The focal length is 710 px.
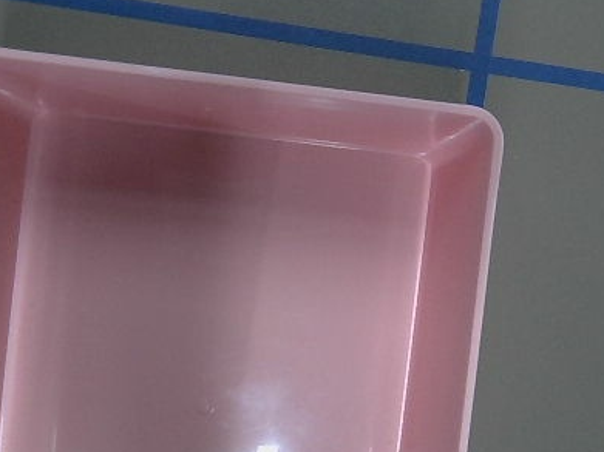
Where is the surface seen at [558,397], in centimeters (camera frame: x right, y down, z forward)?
(14.9, 9.9, 40.6)

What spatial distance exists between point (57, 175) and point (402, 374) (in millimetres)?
223

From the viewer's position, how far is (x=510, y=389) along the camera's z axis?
1.331 ft

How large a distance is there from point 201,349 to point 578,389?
0.716 ft

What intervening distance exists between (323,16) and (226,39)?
0.06m

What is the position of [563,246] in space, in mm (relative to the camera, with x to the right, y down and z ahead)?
(150, 12, 406)

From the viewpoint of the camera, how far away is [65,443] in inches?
15.82

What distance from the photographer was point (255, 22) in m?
0.41

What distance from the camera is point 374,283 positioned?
15.90 inches

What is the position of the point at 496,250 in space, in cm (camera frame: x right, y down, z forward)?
(11.2, 1.4, 40.7)

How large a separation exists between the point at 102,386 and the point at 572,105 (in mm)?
310

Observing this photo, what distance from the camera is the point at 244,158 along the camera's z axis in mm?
403

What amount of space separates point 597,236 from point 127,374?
10.98 inches

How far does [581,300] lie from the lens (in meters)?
0.41

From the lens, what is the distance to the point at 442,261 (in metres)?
0.37

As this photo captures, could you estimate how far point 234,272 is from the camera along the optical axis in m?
0.40

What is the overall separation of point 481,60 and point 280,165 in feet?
0.42

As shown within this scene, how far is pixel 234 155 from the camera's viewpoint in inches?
15.88
